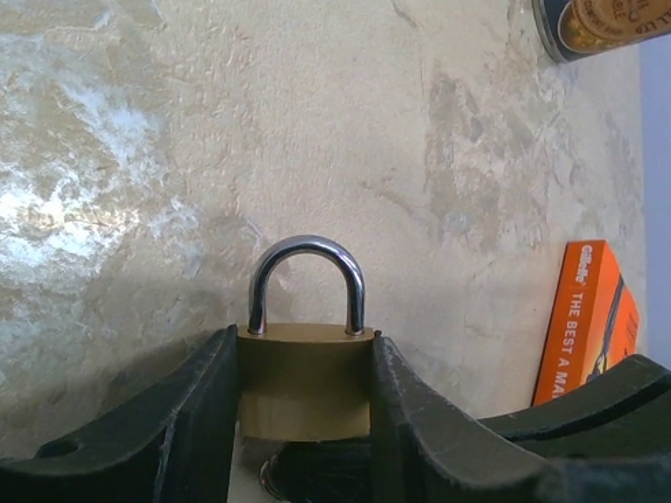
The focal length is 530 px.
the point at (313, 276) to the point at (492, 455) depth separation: 10.6 centimetres
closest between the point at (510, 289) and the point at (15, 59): the point at (15, 59)
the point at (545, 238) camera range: 33.3 centimetres
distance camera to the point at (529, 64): 32.5 centimetres
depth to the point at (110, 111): 13.1 centimetres
